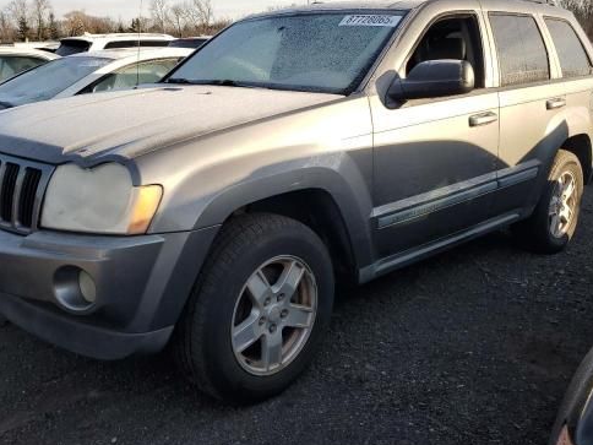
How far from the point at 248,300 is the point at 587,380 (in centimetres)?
151

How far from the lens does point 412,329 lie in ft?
12.0

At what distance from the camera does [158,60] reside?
21.6 ft

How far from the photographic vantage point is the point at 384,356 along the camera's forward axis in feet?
11.0

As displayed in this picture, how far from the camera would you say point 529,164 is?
172 inches

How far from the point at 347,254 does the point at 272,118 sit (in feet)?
2.64

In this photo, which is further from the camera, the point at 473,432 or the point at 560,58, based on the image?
the point at 560,58

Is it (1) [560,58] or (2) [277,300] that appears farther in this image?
(1) [560,58]

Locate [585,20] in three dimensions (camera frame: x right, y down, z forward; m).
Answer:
(18.76, -13.17, 42.65)

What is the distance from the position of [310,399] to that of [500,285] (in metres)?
1.92

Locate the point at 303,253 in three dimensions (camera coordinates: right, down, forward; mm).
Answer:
(29, 135, 2875)

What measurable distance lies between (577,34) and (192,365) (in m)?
4.11

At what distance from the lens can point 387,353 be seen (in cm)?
339

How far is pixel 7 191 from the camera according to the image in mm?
2678

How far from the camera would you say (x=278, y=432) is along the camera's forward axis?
8.91 feet

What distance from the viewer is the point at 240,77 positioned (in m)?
3.72

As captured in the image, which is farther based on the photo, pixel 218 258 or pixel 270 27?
pixel 270 27

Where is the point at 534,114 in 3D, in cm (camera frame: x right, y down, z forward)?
(157, -71, 433)

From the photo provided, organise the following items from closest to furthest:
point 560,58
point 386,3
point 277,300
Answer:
point 277,300 → point 386,3 → point 560,58

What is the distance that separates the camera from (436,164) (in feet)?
11.7

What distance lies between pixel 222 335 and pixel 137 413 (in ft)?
2.00

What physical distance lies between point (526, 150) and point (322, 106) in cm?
191

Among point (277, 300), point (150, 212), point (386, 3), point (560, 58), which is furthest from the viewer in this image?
point (560, 58)
